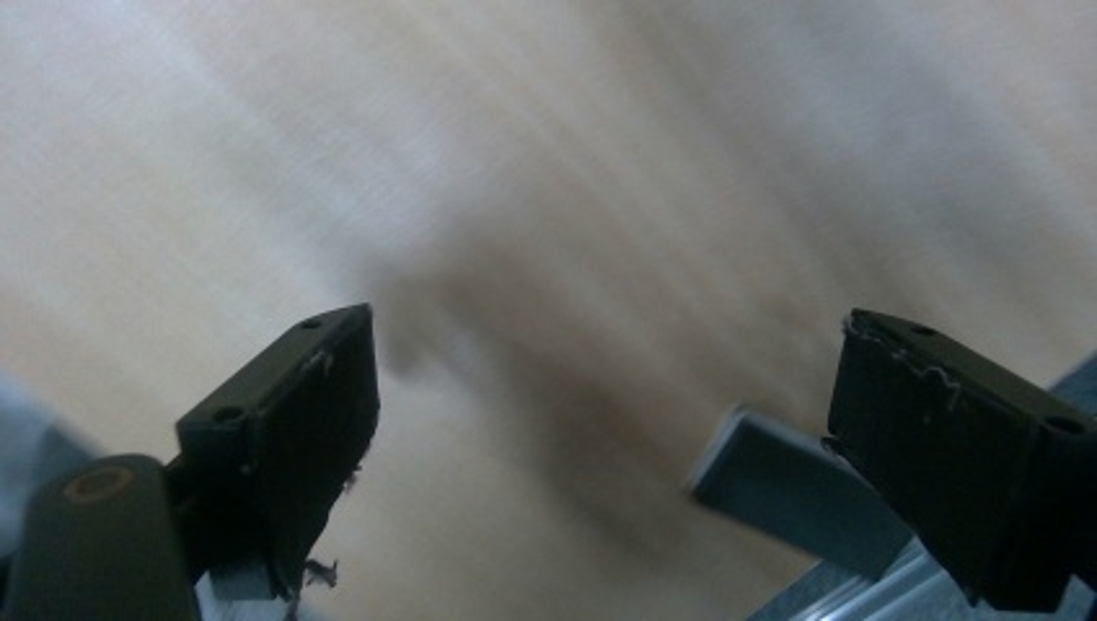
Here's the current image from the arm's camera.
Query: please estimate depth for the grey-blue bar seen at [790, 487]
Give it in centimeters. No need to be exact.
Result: 12 centimeters
